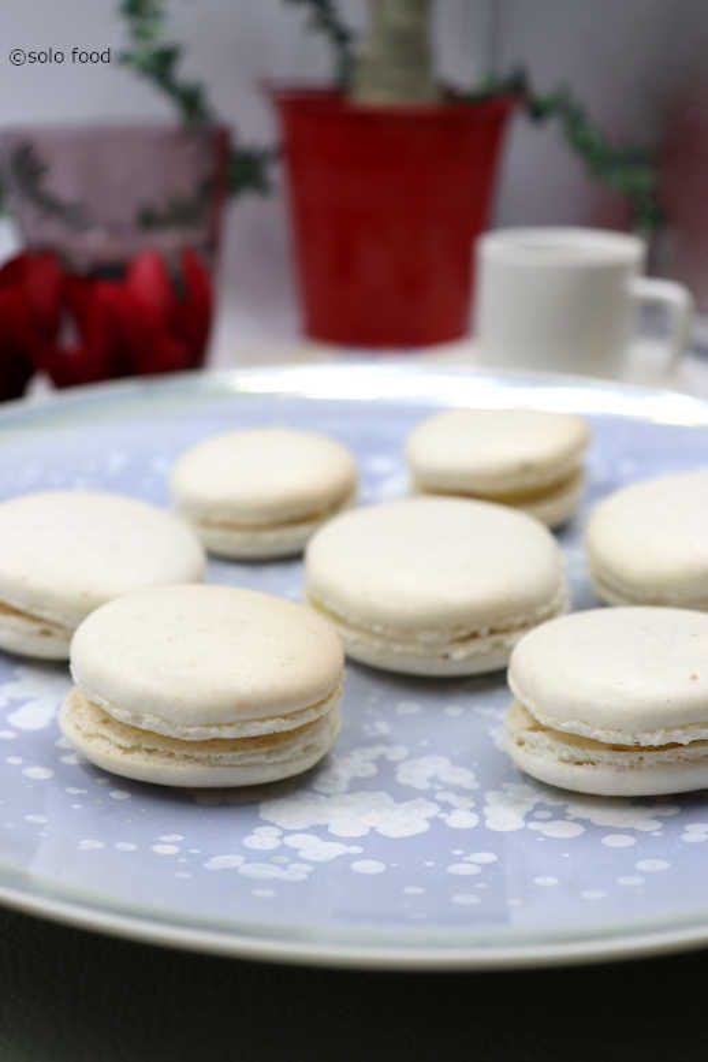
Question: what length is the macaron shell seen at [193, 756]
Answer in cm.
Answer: 4.3 centimetres

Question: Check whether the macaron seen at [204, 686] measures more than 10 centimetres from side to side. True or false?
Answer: false

